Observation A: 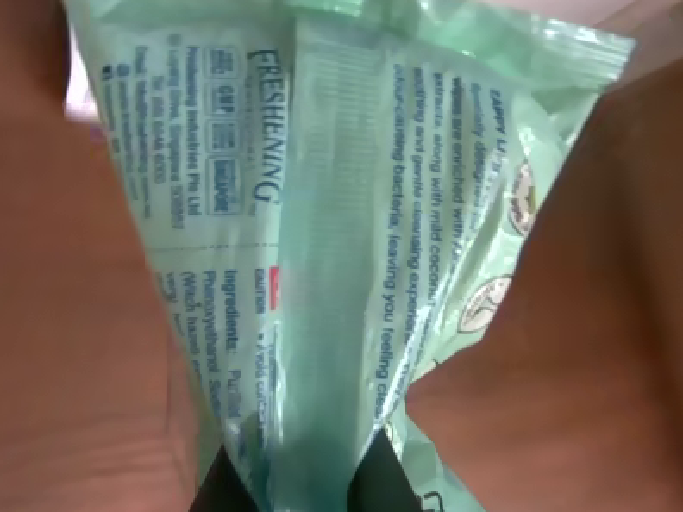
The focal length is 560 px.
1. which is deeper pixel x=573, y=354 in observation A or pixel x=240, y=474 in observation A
pixel x=573, y=354 in observation A
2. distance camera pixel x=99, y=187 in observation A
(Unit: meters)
0.426 m
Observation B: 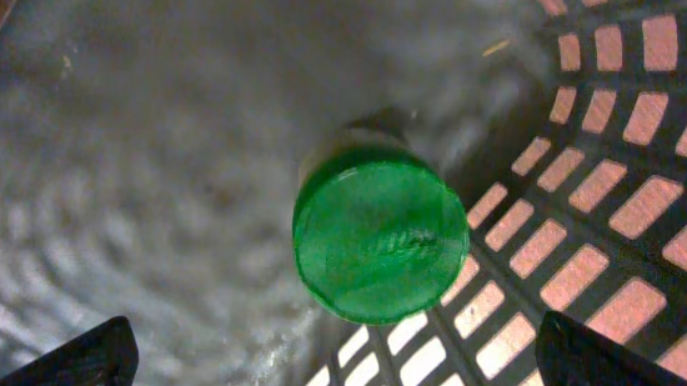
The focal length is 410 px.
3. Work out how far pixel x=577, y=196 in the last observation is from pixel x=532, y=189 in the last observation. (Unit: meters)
0.024 m
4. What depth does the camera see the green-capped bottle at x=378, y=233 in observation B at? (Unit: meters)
0.145 m
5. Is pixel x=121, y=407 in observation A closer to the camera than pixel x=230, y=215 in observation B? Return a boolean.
false
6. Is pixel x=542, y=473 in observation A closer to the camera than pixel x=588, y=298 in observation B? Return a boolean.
false
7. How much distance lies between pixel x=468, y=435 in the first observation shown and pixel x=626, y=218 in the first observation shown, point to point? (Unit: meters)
0.474 m
